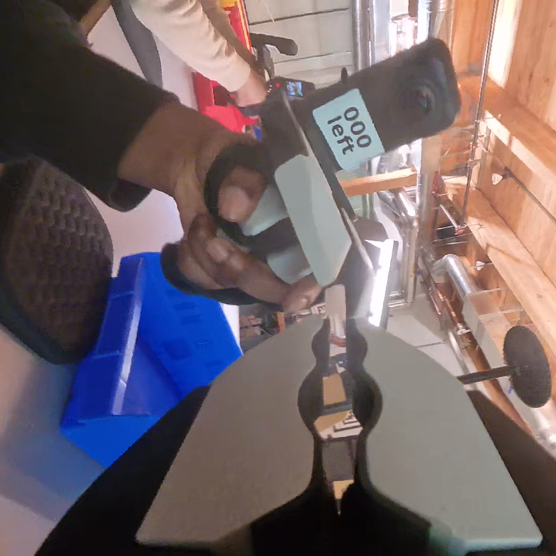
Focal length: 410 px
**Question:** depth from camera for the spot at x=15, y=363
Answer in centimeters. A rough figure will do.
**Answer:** 32 centimeters.

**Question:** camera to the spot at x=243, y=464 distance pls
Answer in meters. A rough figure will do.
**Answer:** Depth: 0.07 meters.

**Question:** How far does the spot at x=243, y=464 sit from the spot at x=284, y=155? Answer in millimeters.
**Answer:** About 127 millimeters.

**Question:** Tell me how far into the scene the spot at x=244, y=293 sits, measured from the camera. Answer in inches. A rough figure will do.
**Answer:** 10 inches, roughly.

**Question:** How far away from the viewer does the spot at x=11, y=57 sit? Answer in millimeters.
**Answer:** Its depth is about 249 millimeters.

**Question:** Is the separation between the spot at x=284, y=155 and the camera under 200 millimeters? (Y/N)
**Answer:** Y.

